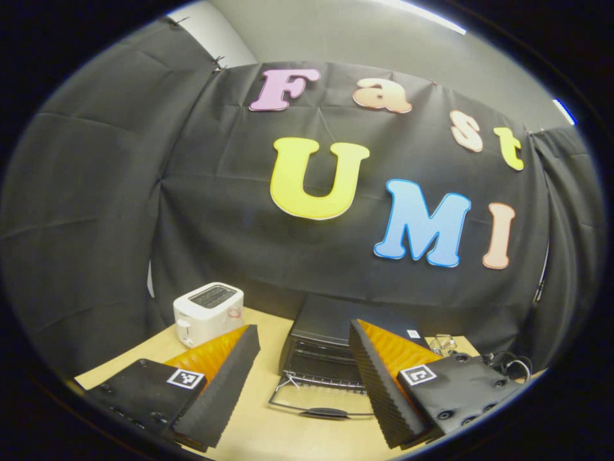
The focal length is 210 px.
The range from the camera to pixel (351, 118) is sixty-five centimetres.
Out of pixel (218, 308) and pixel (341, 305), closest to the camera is pixel (218, 308).
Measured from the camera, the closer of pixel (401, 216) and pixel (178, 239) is pixel (401, 216).
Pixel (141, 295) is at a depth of sixty-five centimetres.
